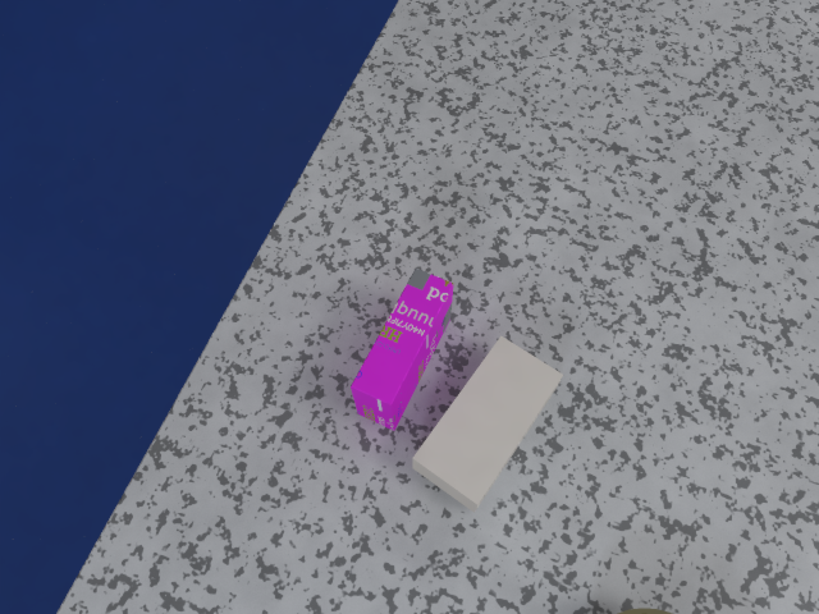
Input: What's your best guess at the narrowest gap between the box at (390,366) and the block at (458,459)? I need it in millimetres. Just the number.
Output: 27
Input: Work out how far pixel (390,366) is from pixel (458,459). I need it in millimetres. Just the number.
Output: 78
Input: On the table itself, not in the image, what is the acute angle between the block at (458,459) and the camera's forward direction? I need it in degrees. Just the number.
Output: 38
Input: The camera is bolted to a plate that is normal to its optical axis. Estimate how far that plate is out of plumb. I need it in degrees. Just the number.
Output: 63
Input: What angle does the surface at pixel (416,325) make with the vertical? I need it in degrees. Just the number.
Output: 90
